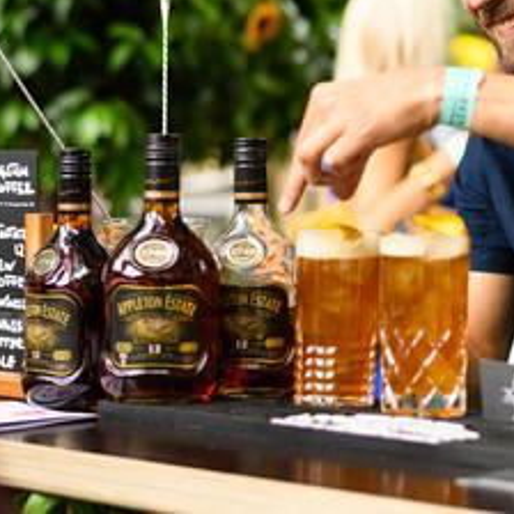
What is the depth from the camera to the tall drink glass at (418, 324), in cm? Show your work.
Edge pixels: (424, 234), (421, 416)
True size across the line of sight ≈ 19.9 cm
Apparent size = √((424 − 421)² + (416 − 234)²) = 182 px
Focal length ≈ 1830 px
Depth = focal length × true size ÷ apparent size = 1830 × 19.9 ÷ 182 = 200.1 cm
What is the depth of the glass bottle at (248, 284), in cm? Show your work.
Edge pixels: (248, 137), (258, 399)
True size across the line of sight ≈ 31.5 cm
Apparent size = √((258 − 248)² + (399 − 137)²) = 262 px
Depth = focal length × true size ÷ apparent size = 1830 × 31.5 ÷ 262 = 220.0 cm
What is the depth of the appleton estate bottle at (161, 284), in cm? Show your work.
Edge pixels: (168, 134), (158, 402)
True size across the line of sight ≈ 31.1 cm
Apparent size = √((168 − 158)² + (402 − 134)²) = 268 px
Depth = focal length × true size ÷ apparent size = 1830 × 31.1 ÷ 268 = 212.4 cm
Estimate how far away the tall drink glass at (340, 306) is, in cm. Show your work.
Edge pixels: (336, 226), (336, 408)
True size across the line of sight ≈ 20.8 cm
Apparent size = 408 − 226 = 182 px
Depth = focal length × true size ÷ apparent size = 1830 × 20.8 ÷ 182 = 209.1 cm
